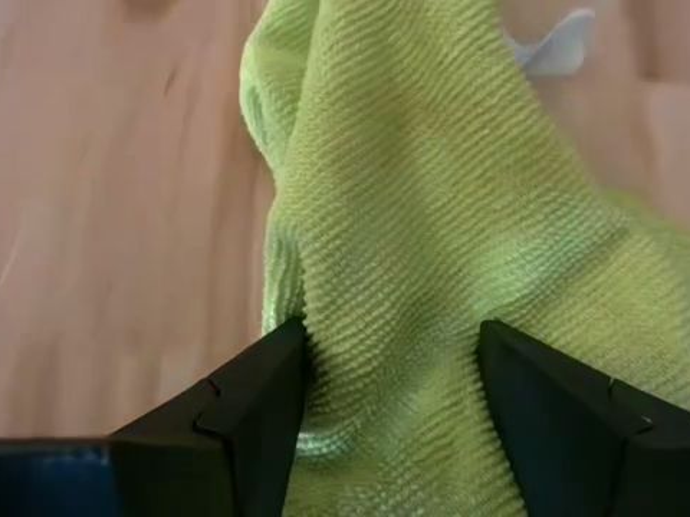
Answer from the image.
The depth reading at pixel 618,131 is 12.5 cm.
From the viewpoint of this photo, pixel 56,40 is 11.2 cm away.
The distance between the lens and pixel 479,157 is 10.7 cm.
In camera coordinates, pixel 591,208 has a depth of 10.5 cm.
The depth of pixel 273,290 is 9.9 cm.
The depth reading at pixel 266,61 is 10.9 cm.
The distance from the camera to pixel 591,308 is 10.2 cm.
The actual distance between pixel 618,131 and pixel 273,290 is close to 10.3 cm.
